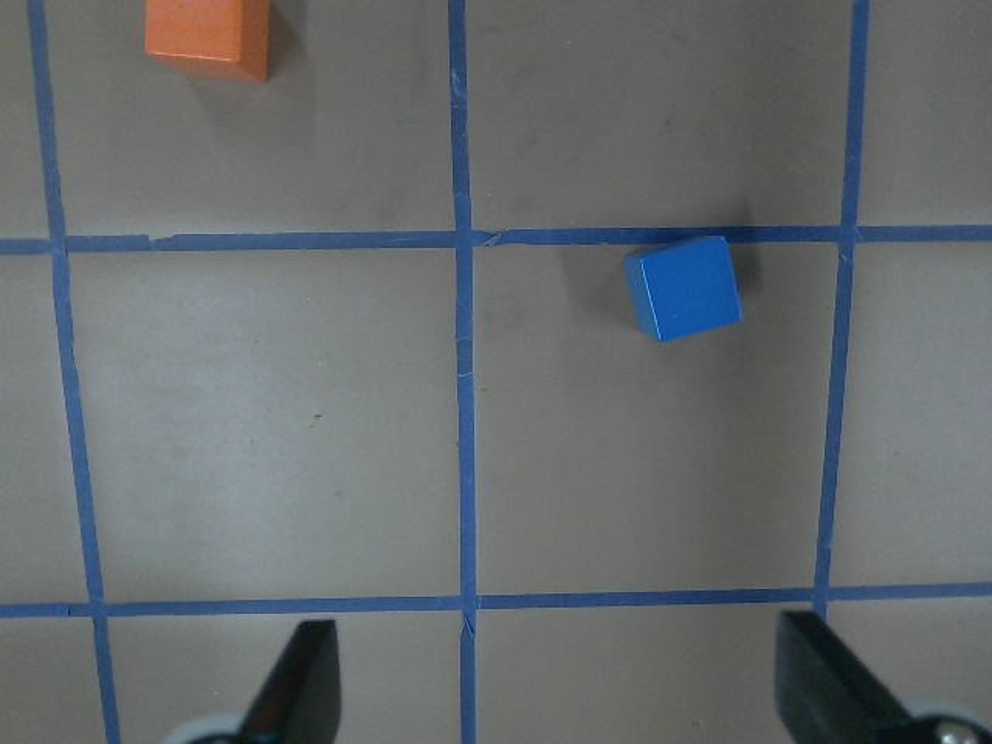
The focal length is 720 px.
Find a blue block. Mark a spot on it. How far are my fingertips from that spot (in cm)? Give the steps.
Where the fingertips would meet: at (552, 631), depth ≈ 16.0 cm
Blue block: at (684, 285), depth ≈ 40.0 cm
Forward = object depth - fingertip depth = 40.0 - 16.0 = 24.0 cm
Right of the fingertips ≈ 9.1 cm
Down from the fingertips ≈ -10.5 cm
Straight-line distance = √(forward² + right² + down²) = √(24.0² + 9.1² + (-10.5)²) = 27.7 cm
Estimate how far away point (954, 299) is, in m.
0.455
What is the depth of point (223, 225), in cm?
43.8
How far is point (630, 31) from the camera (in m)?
0.423
